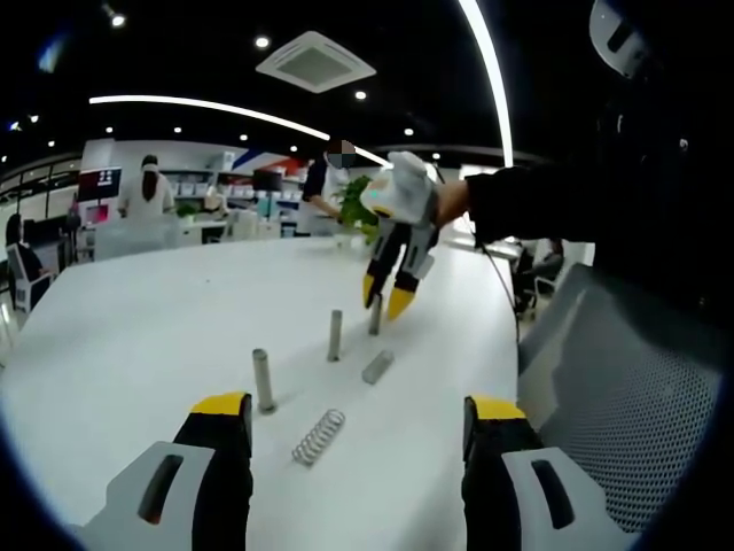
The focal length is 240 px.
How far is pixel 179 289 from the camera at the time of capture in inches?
15.88

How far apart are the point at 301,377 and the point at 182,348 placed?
0.513 ft

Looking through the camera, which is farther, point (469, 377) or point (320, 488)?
point (469, 377)

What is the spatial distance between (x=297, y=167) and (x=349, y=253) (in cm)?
511.9

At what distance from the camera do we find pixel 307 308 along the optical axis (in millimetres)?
409

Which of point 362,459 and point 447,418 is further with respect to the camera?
point 447,418

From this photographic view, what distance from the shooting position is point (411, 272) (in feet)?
0.967

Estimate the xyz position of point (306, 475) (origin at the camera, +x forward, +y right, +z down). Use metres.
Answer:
(0.121, -0.038, 0.127)

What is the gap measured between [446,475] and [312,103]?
4.490 meters

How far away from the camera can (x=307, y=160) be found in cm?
521.7

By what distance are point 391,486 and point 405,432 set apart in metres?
0.055

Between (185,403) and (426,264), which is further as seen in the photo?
(426,264)

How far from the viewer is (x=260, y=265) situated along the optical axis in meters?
0.669

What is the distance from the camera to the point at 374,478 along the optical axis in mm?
126

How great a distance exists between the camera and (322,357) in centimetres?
27.0

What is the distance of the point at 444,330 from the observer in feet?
1.233

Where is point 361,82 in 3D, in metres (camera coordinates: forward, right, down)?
(2.554, -0.034, -2.848)
